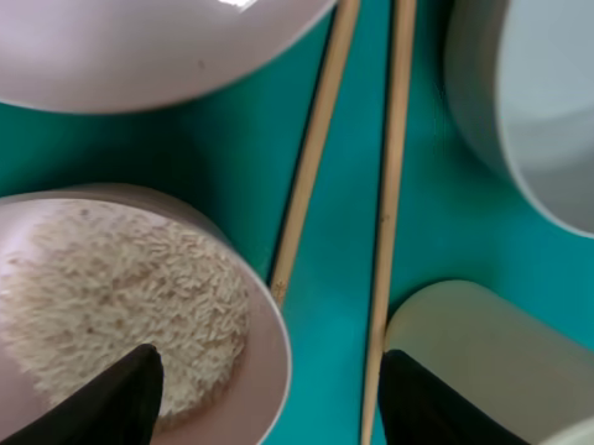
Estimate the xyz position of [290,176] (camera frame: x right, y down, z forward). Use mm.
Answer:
(-3, -18, 156)

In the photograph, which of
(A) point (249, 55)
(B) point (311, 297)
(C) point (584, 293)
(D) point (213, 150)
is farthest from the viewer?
(C) point (584, 293)

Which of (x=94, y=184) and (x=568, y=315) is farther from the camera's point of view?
(x=568, y=315)

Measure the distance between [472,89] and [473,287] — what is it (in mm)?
94

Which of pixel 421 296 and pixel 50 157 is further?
pixel 421 296

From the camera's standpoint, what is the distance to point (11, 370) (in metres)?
0.14

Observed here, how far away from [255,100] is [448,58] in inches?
2.74

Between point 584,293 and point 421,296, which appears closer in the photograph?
point 421,296

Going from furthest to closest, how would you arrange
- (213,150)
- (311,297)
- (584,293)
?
1. (584,293)
2. (311,297)
3. (213,150)

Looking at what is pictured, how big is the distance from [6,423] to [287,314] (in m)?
0.11

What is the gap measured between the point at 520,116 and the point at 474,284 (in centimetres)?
7.5

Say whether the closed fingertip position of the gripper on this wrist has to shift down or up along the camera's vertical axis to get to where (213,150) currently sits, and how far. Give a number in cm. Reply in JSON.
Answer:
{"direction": "up", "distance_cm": 6.0}

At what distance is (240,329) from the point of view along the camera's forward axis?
0.16 m

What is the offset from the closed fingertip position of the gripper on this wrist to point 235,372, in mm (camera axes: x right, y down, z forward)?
(-18, 28, 69)

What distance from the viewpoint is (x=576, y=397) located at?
0.391 feet

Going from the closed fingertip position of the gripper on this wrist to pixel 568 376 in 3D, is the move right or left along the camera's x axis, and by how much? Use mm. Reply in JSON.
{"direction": "right", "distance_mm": 90}

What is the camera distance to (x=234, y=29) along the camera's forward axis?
0.12 meters

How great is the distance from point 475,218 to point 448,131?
0.04 m

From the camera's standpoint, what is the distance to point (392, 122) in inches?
6.02

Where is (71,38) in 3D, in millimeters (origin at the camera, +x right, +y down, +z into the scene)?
(-68, -55, 115)

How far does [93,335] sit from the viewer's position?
15.0 cm

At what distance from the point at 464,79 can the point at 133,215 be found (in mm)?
120

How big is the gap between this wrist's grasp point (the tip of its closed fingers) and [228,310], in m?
0.07

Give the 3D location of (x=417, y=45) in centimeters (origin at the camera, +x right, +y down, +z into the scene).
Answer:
(4.3, -6.4, 14.7)

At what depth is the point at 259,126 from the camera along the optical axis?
14.6cm

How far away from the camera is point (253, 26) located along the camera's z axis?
12.3 centimetres

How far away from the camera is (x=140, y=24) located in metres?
0.12
